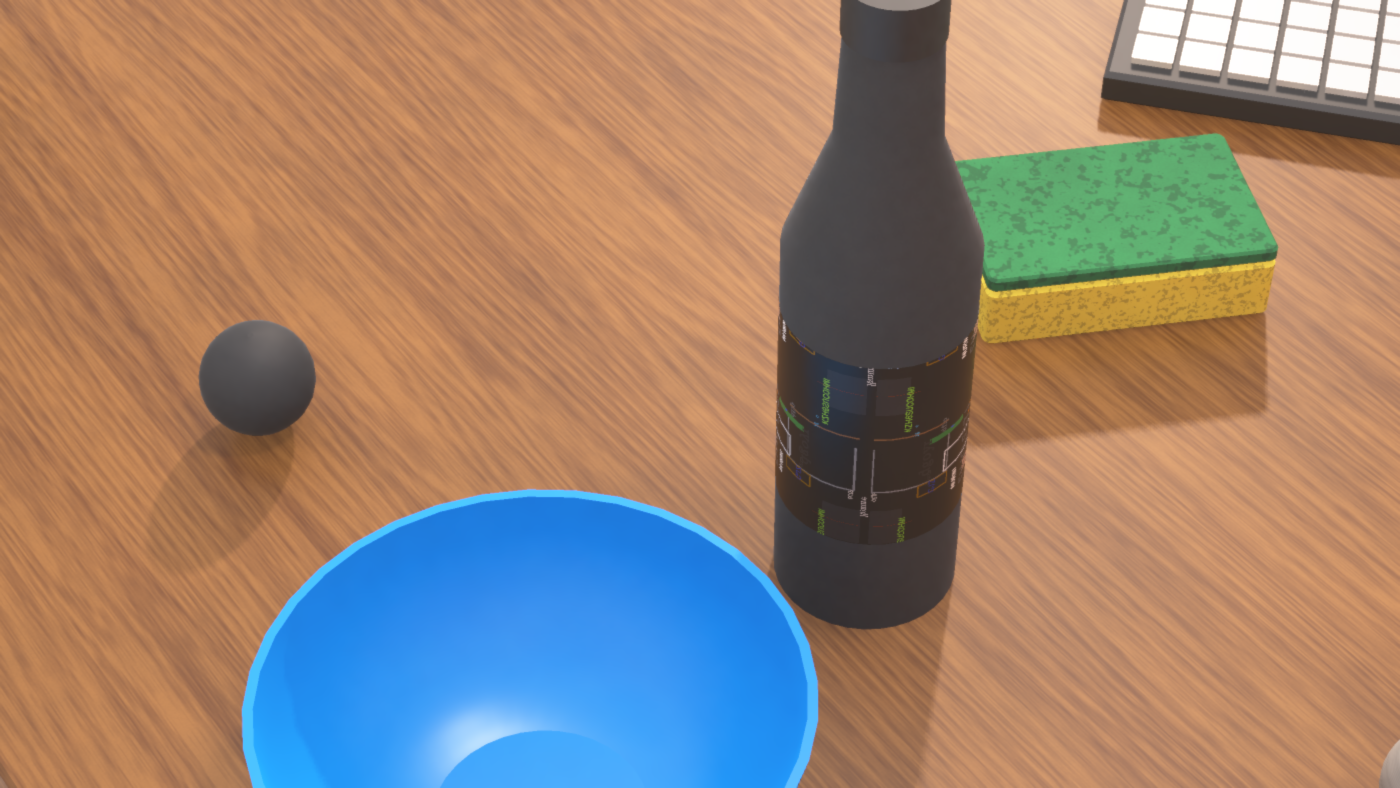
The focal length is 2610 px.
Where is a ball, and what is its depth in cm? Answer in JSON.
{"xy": [257, 377], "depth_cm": 87.7}
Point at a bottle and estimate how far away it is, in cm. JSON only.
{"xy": [877, 335], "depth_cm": 75.1}
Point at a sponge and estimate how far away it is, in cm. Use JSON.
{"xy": [1117, 238], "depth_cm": 93.0}
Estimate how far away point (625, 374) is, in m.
0.926
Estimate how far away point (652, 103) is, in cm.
104.1
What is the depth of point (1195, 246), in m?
0.927
